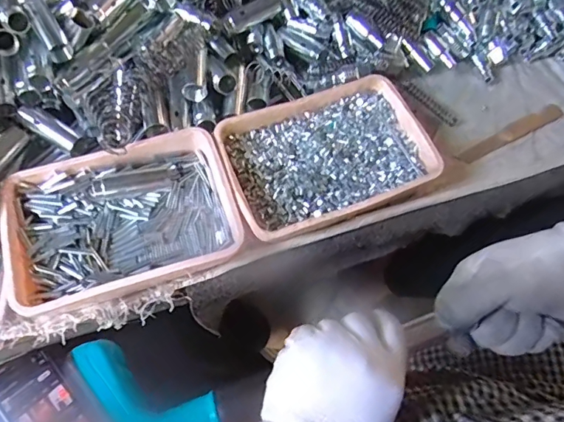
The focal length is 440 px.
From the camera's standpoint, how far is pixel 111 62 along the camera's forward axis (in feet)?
1.543

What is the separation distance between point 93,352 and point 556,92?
0.571 m

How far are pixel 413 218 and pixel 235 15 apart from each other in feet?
0.974

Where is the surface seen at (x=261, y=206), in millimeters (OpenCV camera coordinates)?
(-20, -5, 425)

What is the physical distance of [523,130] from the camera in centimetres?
49.3

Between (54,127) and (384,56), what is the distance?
35.6 cm

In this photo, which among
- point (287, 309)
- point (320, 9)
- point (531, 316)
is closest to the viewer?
point (531, 316)

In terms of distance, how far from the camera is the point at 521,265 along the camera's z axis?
1.020 feet

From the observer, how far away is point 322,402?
273 millimetres

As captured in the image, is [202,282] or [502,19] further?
[502,19]

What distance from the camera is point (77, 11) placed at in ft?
1.420

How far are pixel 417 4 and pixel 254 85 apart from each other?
0.207 metres

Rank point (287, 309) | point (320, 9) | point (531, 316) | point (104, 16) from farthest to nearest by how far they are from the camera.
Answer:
point (287, 309), point (320, 9), point (104, 16), point (531, 316)

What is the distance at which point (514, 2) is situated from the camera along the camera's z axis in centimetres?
52.7

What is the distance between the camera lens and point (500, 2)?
1.727ft

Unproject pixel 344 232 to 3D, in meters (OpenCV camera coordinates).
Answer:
(0.061, 0.021, 0.431)

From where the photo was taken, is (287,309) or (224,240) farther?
(287,309)

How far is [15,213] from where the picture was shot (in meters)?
0.397

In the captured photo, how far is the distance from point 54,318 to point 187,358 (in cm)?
13.8

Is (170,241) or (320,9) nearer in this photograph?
(170,241)

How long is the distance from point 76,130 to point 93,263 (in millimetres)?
143

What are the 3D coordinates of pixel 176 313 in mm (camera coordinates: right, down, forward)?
(-111, 108, 460)

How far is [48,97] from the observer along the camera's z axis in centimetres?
45.1
